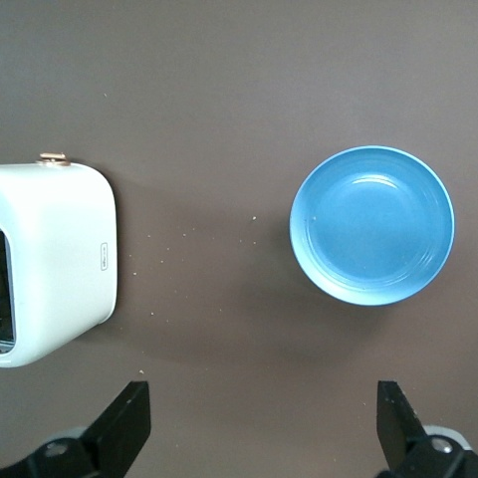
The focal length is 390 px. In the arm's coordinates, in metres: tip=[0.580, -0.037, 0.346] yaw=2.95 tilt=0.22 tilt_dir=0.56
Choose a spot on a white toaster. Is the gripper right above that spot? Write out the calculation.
White toaster: at (38, 262)
Where the gripper would land: (324, 228)
Error right in the picture ≈ -0.291 m
Error up in the picture ≈ -0.012 m
Picture right, in the arm's axes = (cos(yaw), sin(yaw)) = (cos(2.95), sin(2.95)) = (-0.982, 0.190)
Picture up, in the arm's axes = (-sin(yaw), cos(yaw)) = (-0.190, -0.982)
Move = error right × picture right + error up × picture up = -0.291 × (-0.982, 0.190) + (-0.012) × (-0.190, -0.982) = (0.288, -0.044) m
New position = tip + move = (0.580, -0.037) + (0.288, -0.044) = (0.868, -0.081) m
Distance to move = √(0.288² + (-0.044)²) = 0.291 m
Lined up (within 0.02 m)? 0.291 ≥ 0.02, so no
